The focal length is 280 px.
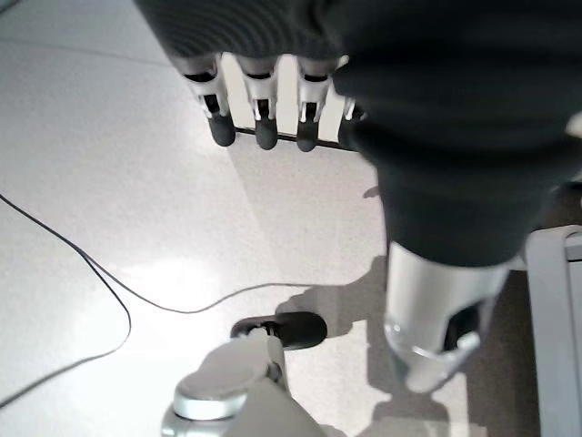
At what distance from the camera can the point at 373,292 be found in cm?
60.7

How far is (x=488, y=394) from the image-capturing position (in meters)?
0.557

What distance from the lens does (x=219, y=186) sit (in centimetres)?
64.7

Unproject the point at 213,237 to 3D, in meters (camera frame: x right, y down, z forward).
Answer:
(-0.161, -0.009, 0.611)

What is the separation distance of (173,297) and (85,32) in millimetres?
733

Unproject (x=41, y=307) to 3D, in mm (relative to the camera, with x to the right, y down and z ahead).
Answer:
(-473, 127, 547)

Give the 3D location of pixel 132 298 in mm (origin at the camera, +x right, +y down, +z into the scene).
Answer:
(-307, 112, 561)

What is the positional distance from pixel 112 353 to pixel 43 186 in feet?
1.281

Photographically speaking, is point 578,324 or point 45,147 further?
point 45,147

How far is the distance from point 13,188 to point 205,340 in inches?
20.66

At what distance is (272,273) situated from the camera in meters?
0.600

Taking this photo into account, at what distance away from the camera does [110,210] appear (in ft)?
1.992

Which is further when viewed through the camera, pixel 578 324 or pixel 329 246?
pixel 329 246

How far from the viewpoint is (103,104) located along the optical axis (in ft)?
2.230

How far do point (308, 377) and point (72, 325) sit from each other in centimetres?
46.4

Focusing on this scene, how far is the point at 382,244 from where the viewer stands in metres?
0.639

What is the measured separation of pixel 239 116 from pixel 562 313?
66.0cm

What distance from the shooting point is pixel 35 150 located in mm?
631

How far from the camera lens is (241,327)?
547 mm

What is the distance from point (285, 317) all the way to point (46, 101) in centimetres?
74.6
